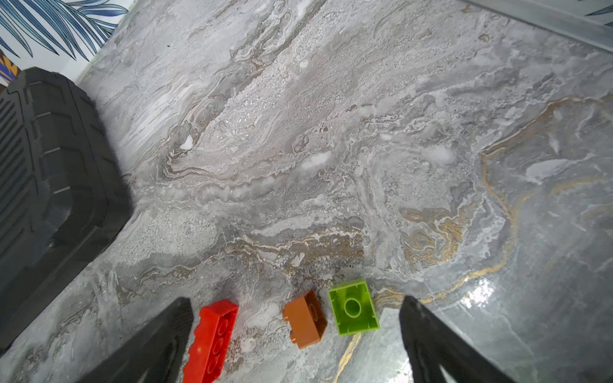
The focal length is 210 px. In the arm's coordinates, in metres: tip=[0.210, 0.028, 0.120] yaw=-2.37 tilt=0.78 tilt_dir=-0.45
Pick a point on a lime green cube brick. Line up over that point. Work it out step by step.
Lime green cube brick: at (350, 296)
Where the gripper would land: (338, 278)
Offset right in the picture ≈ 0.011 m
Offset up in the picture ≈ -0.010 m
Picture right, in the arm's axes = (cos(yaw), sin(yaw)) = (cos(-2.37), sin(-2.37)) = (-0.717, -0.697)
Picture up, in the arm's axes = (-sin(yaw), cos(yaw)) = (0.697, -0.717)
Move = offset right · picture right + offset up · picture up = 0.011 · (-0.717, -0.697) + (-0.010) · (0.697, -0.717) = (-0.015, 0.000) m
Goal = tip + move = (0.210, 0.028) + (-0.015, 0.000) = (0.195, 0.028) m
Length of the move = √((-0.015)² + 0.000²) = 0.015 m
Lined up already (within 0.02 m)? 0.015 < 0.02, so yes
